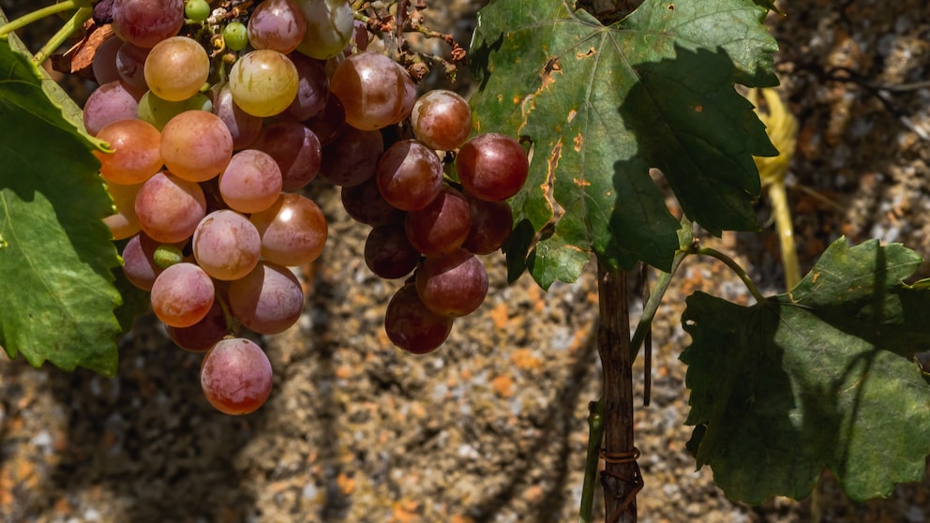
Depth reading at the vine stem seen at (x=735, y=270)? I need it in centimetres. Estimated at 44.7 cm.
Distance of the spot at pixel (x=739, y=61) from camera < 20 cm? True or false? False.
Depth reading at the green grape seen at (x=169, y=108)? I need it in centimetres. It's roughly 36.9 cm from the lens.
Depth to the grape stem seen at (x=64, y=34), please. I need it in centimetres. It's about 37.9 cm away.
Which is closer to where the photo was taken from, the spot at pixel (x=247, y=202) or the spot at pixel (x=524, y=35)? Should be the spot at pixel (x=247, y=202).
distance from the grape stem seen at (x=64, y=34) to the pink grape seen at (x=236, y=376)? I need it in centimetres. That's roughly 10.3 cm.
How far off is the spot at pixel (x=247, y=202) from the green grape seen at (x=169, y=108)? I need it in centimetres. They're about 3.4 cm apart.
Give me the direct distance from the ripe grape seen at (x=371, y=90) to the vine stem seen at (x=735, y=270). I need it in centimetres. My estimate is 14.7 cm.
